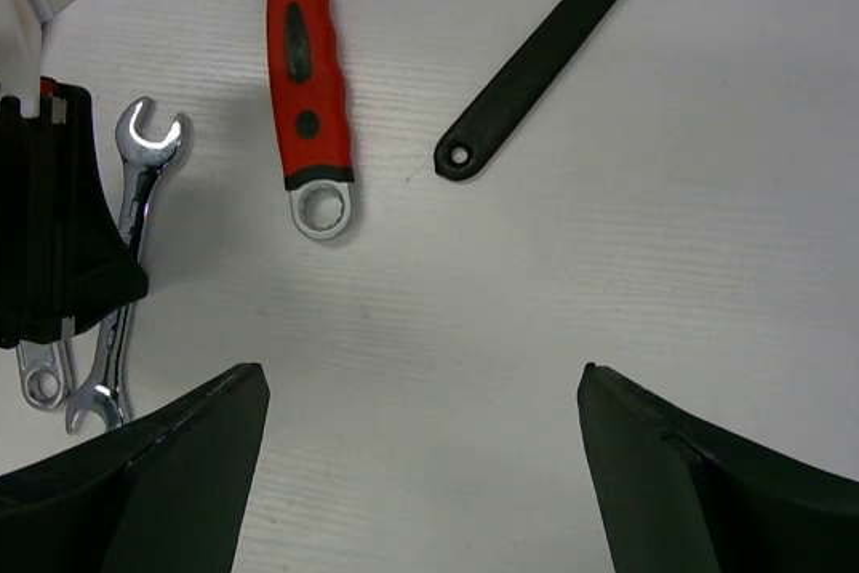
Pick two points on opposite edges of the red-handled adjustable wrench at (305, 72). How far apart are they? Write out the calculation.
Physical span ≈ 3.4 cm
Edge pixels: (269, 77), (340, 68)
Span in pixels = √((340 − 269)² + (77 − 68)²) = 72 px
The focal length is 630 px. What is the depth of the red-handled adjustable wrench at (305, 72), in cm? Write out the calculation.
Distance from the camera = focal length × physical span / span in pixels = 630 × 3.4 / 72 = 29.8 cm
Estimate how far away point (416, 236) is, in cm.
30.2
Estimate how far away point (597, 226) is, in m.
0.290
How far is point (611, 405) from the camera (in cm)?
12.1
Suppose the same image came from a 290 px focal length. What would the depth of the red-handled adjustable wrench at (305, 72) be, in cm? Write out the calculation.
Distance from the camera = focal length × physical span / span in pixels = 290 × 3.4 / 72 = 13.7 cm
